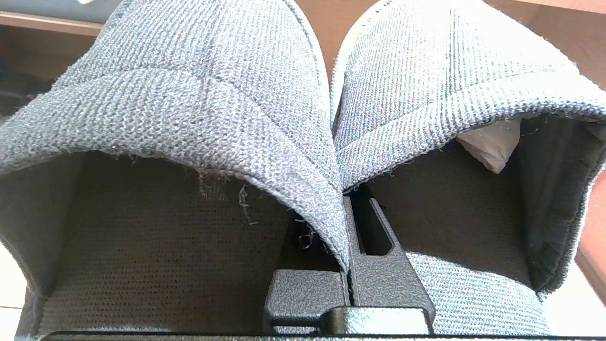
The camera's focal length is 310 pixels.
Q: Depth of the spot at pixel <576, 295> from the viewer (mm)?
A: 840
Q: Range to the spot at pixel <585, 289> (mm)?
A: 857
Q: Please give distance of the spot at pixel <576, 295> from the spot at pixel <585, 289>. I need it in mm.
A: 45
